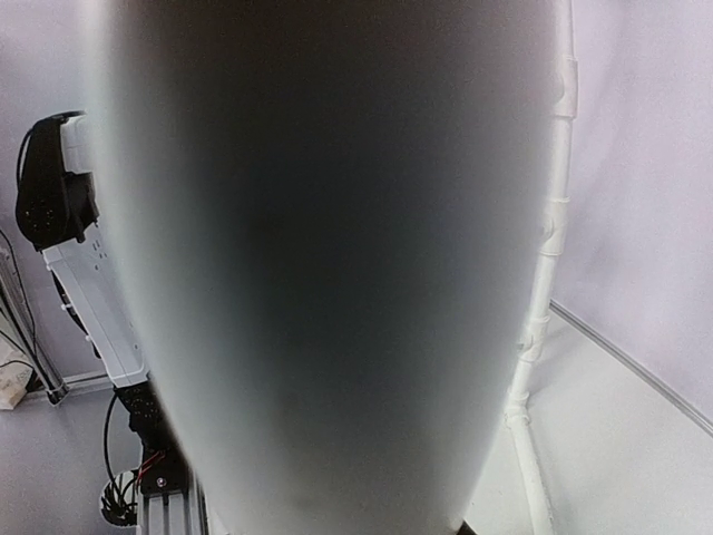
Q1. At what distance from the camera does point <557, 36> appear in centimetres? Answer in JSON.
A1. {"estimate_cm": 28.2}

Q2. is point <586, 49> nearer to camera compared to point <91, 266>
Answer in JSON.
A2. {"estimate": false}

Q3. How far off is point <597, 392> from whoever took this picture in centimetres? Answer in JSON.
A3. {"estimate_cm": 50.6}

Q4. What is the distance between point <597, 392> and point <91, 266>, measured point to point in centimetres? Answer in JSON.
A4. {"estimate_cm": 71.8}

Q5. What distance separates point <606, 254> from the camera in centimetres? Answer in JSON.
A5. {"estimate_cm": 60.7}

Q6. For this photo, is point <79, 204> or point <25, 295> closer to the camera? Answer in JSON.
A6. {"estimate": "point <79, 204>"}

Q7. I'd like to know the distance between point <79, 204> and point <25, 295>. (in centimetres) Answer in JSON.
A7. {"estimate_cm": 38.3}

